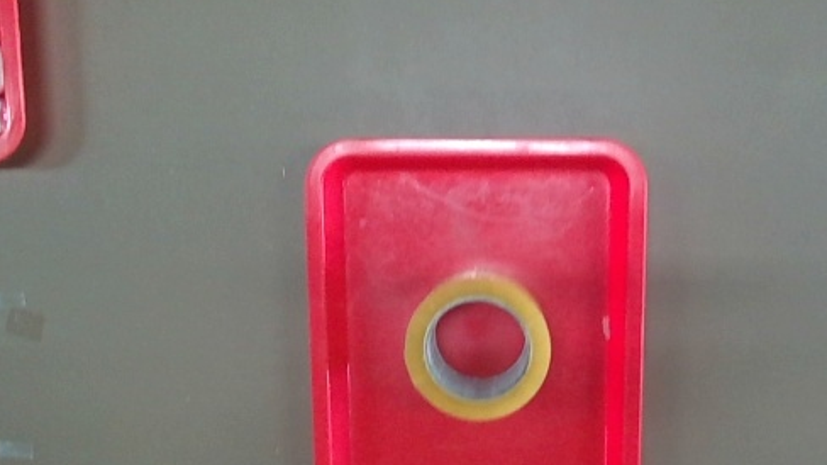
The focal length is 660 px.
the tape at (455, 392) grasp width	0.111 meters
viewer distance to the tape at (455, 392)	0.512 meters
